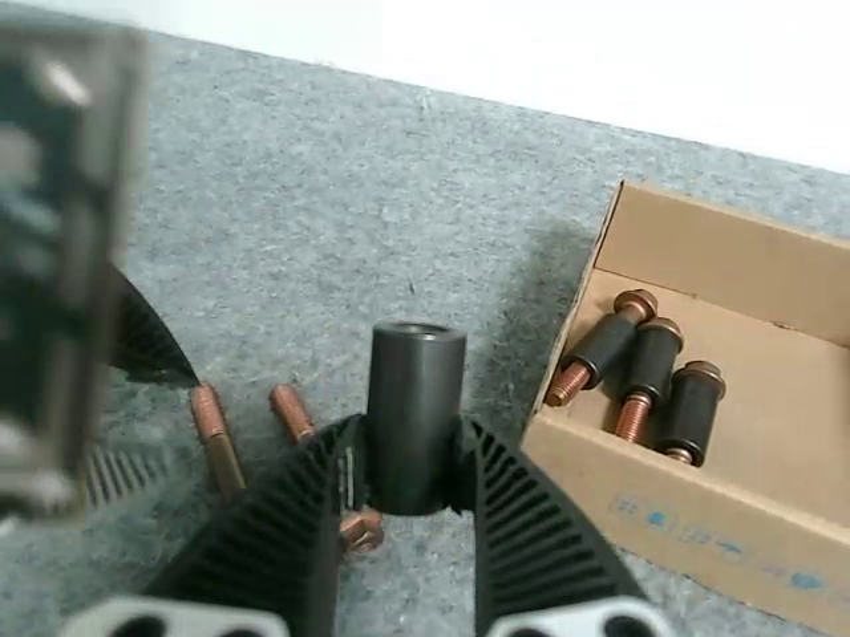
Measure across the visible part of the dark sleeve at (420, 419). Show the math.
True span ≈ 1.9 cm
Endpoints: (367, 415), (458, 422)
Span in pixels = √((458 − 367)² + (422 − 415)²) = 91 px
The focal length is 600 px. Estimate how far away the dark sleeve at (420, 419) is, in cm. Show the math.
Distance = focal length × true span / span in pixels = 600 × 1.9 / 91 = 12.5 cm
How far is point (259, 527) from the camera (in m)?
0.089
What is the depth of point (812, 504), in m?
0.223
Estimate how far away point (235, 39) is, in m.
0.454
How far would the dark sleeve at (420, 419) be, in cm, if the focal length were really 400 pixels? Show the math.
Distance = focal length × true span / span in pixels = 400 × 1.9 / 91 = 8.4 cm
